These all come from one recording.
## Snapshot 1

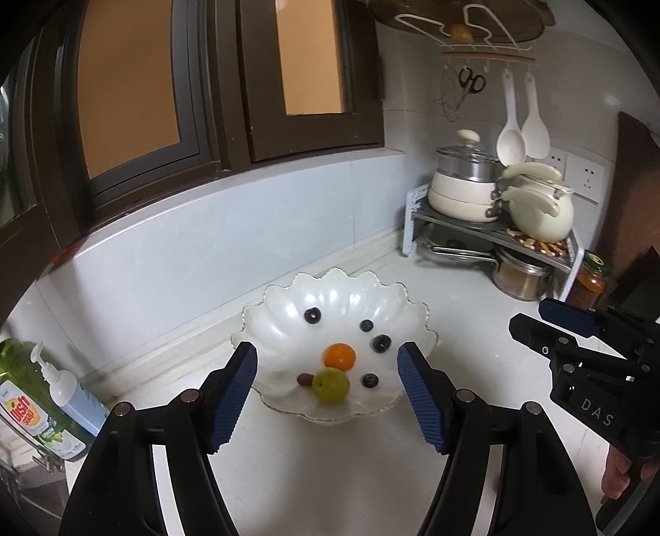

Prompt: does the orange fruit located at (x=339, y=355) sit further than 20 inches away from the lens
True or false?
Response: False

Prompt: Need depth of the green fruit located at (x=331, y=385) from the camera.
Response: 11.3 inches

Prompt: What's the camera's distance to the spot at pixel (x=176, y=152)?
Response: 14.4 inches

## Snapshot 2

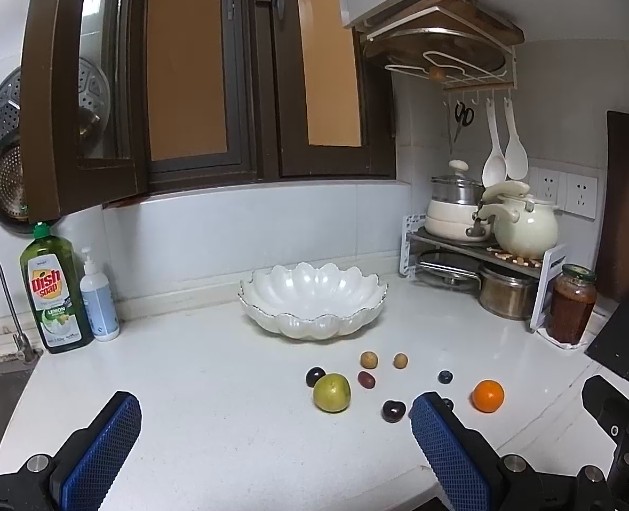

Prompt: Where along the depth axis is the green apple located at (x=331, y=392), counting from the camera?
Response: 14.4 inches

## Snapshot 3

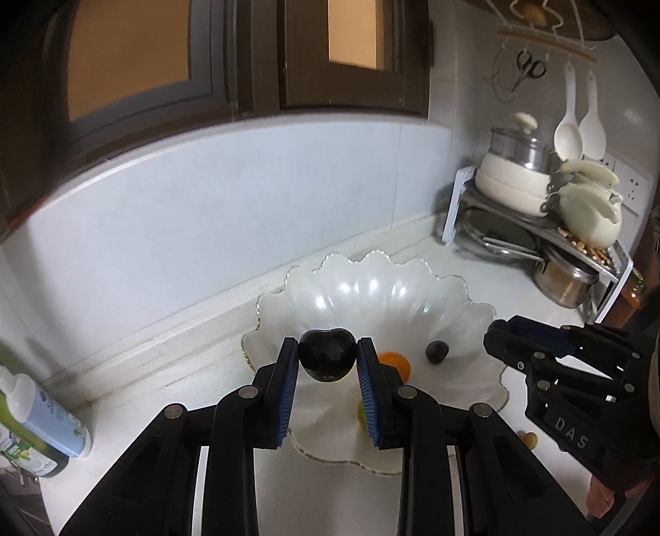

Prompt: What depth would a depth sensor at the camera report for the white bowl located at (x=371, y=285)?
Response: 13.7 inches

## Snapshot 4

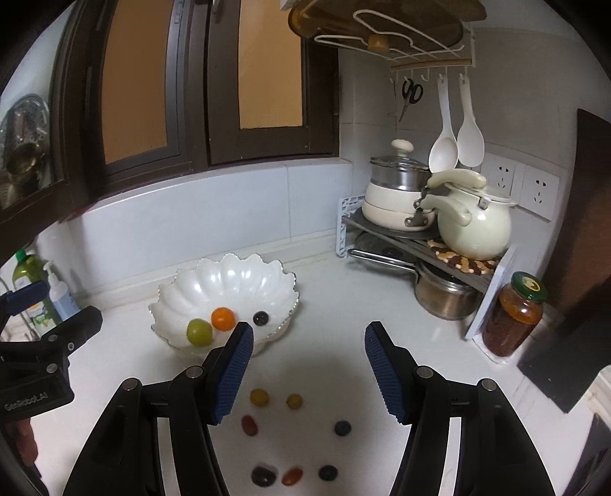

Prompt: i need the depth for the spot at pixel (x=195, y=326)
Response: 13.5 inches

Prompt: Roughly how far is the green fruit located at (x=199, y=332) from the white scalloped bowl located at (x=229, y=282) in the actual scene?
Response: 7.0 inches

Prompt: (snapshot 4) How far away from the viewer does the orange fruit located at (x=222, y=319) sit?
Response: 15.1 inches

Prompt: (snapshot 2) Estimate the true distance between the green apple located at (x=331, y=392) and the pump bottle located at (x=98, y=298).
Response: 17.8 inches

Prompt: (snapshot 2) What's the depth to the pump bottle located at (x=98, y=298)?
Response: 20.1 inches

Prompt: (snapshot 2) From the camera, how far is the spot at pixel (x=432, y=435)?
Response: 3.5 inches

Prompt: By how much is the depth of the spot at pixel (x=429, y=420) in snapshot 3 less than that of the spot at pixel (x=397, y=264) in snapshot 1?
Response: 20.8 inches

